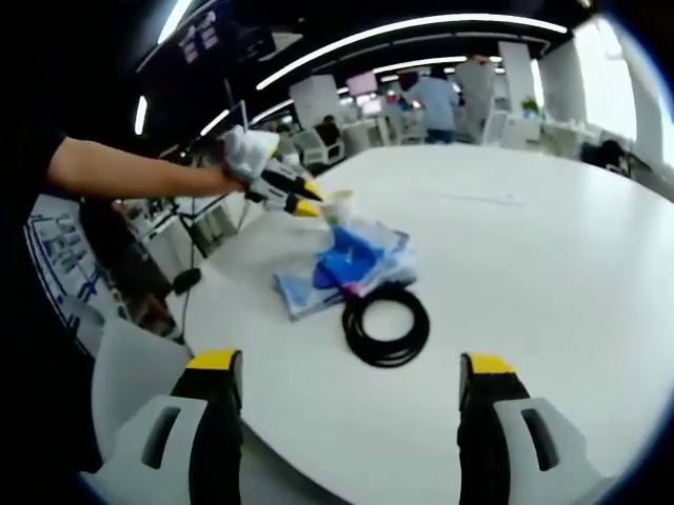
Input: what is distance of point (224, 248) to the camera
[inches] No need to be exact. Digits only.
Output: 23
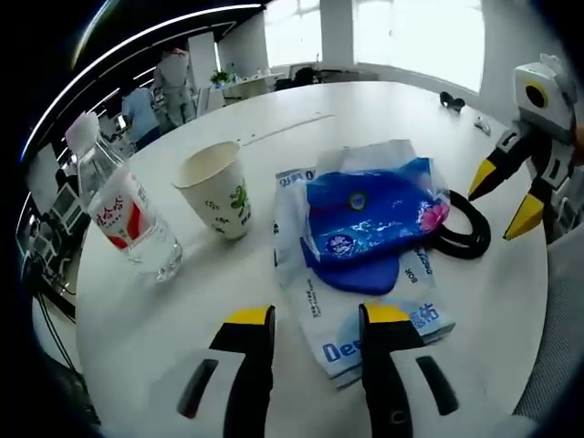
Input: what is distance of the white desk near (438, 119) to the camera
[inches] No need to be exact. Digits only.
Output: 19
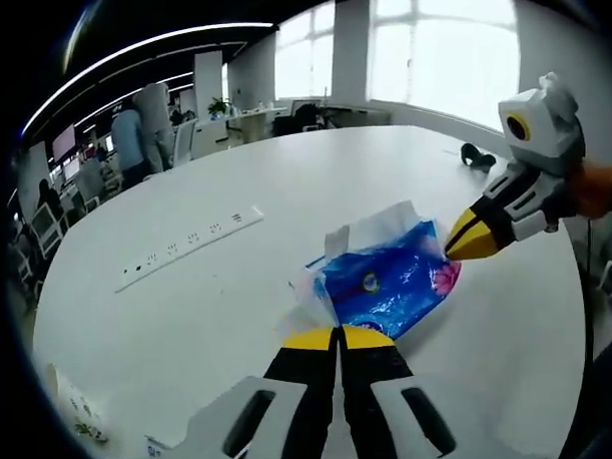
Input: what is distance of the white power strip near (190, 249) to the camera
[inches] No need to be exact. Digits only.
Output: 12
